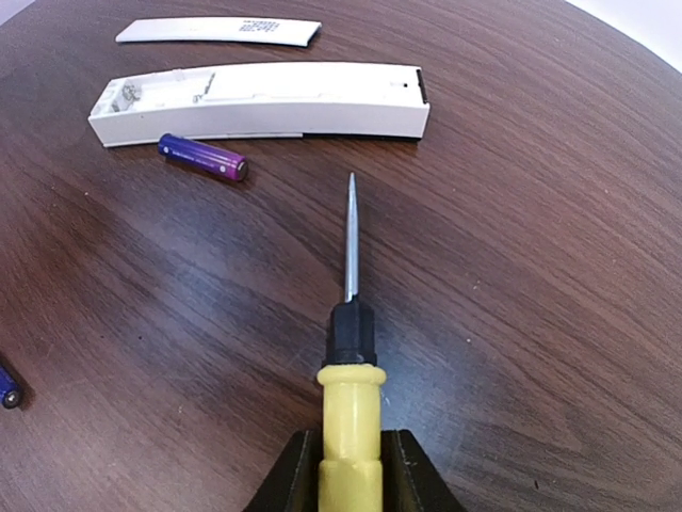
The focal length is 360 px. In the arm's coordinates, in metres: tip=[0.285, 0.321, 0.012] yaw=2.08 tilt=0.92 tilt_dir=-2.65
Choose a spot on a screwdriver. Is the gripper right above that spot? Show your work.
Screwdriver: at (352, 379)
Spot straight below the gripper: (351, 447)
Error right in the picture ~ 0.000 m
Error up in the picture ~ 0.018 m
Picture right, in the arm's axes = (cos(yaw), sin(yaw)) = (cos(2.08), sin(2.08)) = (-0.487, 0.873)
Picture up, in the arm's axes = (-sin(yaw), cos(yaw)) = (-0.873, -0.487)
Move = error right * picture right + error up * picture up = 0.000 * (-0.487, 0.873) + 0.018 * (-0.873, -0.487) = (-0.016, -0.009) m
New position = tip + move = (0.285, 0.321) + (-0.016, -0.009) = (0.269, 0.312) m
Distance to move = sqrt((-0.016)**2 + (-0.009)**2) = 0.018 m
Lined up (within 0.02 m)? 0.018 < 0.02, so yes
